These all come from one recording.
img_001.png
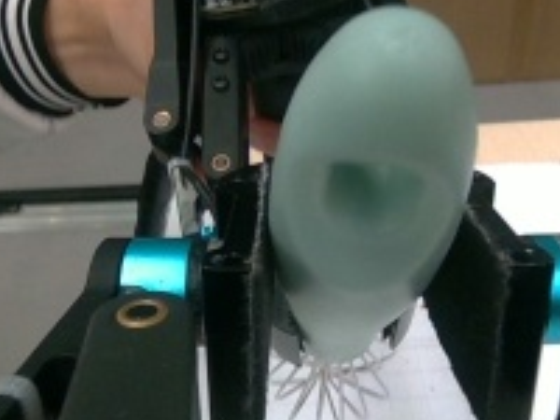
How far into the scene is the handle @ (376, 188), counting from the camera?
Close to 7.4 cm.
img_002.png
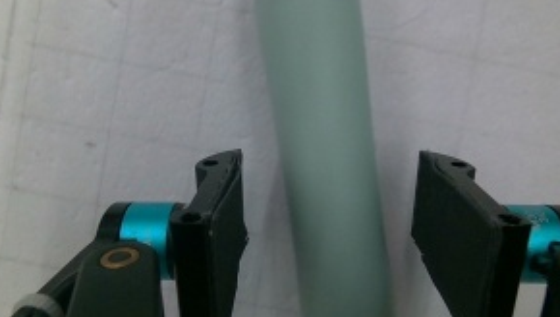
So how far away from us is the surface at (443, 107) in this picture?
Looks like 11.6 cm.
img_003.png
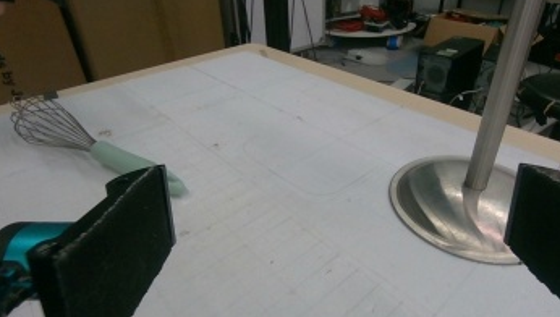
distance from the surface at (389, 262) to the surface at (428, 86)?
approx 162.1 cm
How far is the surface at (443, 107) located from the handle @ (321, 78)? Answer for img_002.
My estimate is 4.1 cm.
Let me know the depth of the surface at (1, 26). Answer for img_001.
28.9 cm, roughly.
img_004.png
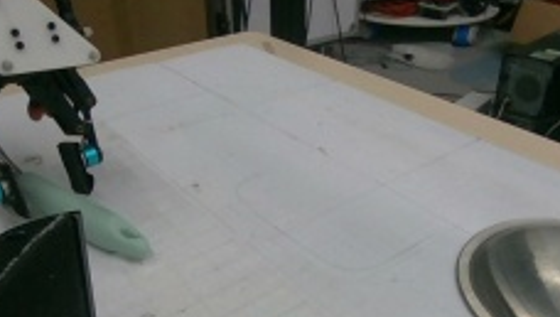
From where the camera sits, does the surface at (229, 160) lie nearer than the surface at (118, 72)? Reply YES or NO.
YES
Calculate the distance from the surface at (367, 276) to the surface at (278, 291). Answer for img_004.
My estimate is 5.6 cm.
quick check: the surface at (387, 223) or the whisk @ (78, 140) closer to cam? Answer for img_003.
That's the surface at (387, 223).
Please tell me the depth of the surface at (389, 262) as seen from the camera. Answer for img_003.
Around 26.2 cm.
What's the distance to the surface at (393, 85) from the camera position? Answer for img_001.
It's about 6.4 cm away.
